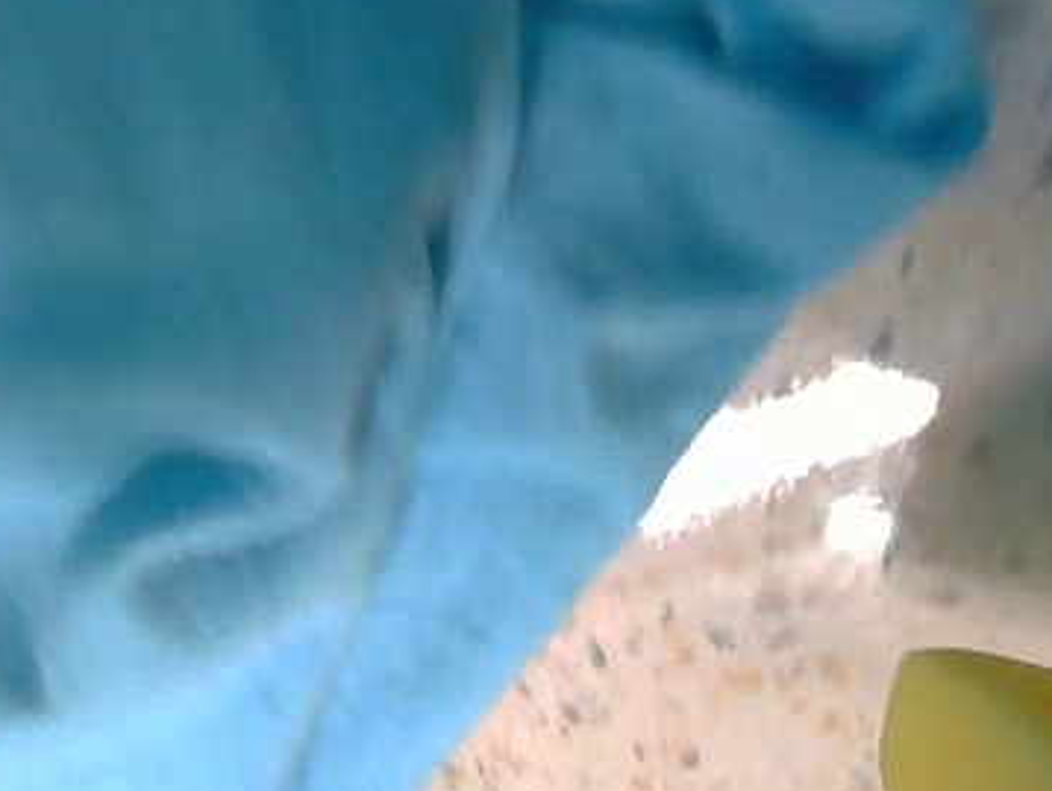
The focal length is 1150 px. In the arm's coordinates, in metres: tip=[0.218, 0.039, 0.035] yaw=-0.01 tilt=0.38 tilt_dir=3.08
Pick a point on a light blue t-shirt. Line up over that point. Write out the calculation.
Light blue t-shirt: pixel (154, 133)
Spot straight below the gripper: (492, 541)
Error right in the image: about -0.025 m
Error up in the image: about 0.043 m
Image right, in the arm's axes = (cos(yaw), sin(yaw)) = (cos(-0.01), sin(-0.01)) = (1.000, -0.010)
Image up, in the arm's axes = (-sin(yaw), cos(yaw)) = (0.010, 1.000)
Move = error right * image right + error up * image up = -0.025 * (1.000, -0.010) + 0.043 * (0.010, 1.000) = (-0.025, 0.043) m
Target = tip + move = (0.218, 0.039) + (-0.025, 0.043) = (0.193, 0.082) m
Length of the move = sqrt((-0.025)^2 + 0.043^2) = 0.050 m
Lined up already (within 0.02 m)? 0.050 >= 0.02, so no
